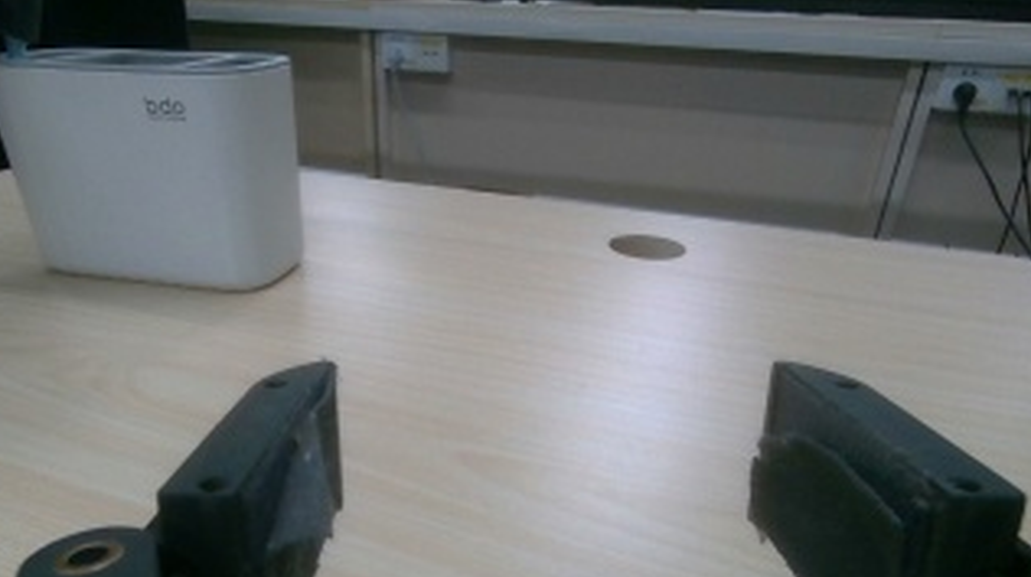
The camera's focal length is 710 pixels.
How wide is the holder, so I know how far to open the claw (centimeters)? Digits only.
14.8
How far back from the lens is the holder (centimeters)? Digits only.
35.2
